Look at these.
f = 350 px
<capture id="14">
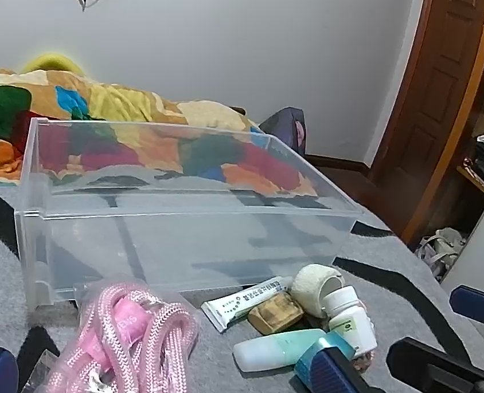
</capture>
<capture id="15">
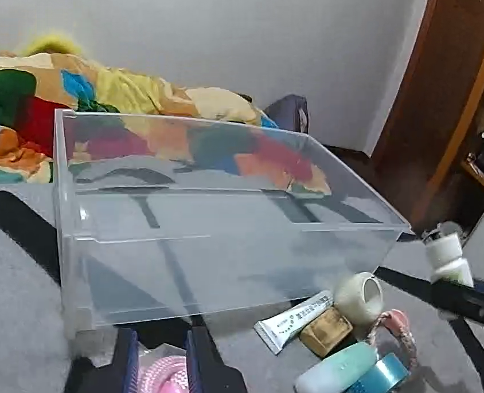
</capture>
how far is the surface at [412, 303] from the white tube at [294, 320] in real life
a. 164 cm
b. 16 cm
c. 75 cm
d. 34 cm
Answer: b
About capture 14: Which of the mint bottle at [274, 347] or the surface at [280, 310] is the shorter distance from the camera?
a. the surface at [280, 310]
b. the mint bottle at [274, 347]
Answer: b
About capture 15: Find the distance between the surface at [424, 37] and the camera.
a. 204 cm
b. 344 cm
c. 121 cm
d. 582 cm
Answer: a
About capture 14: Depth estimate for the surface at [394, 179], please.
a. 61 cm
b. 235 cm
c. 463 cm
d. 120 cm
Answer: b
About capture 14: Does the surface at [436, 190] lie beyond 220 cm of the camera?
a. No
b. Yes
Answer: a
